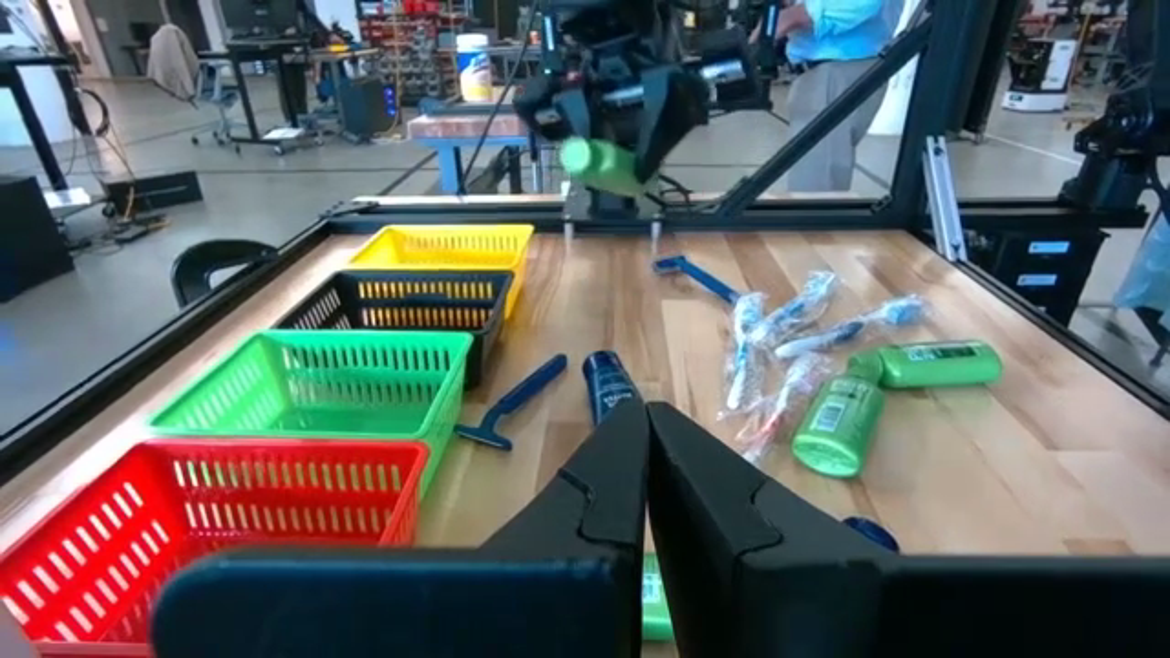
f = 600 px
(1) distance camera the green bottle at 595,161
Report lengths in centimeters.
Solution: It's roughly 39.6cm from the lens.
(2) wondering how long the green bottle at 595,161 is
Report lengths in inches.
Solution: It measures roughly 2.0in.
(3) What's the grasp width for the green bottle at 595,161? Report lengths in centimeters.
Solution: I'd estimate 3.2cm.
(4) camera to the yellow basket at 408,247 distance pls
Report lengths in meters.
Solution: It's about 0.614m away.
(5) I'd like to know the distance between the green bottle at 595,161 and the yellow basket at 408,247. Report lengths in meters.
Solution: 0.290m or so.
